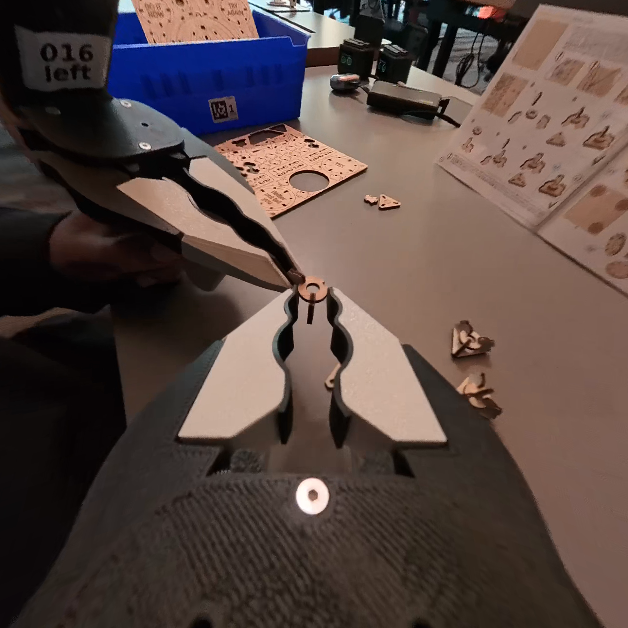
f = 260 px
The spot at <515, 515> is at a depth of 5 cm.
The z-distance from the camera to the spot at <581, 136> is 27 cm.
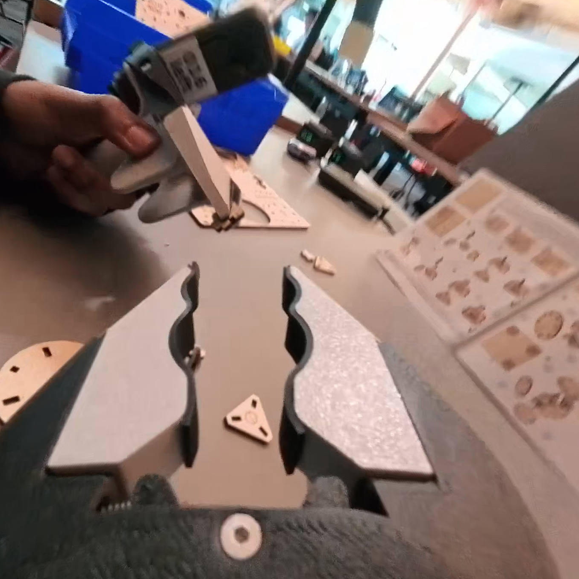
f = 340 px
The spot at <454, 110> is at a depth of 217 cm.
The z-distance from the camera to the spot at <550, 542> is 26 cm.
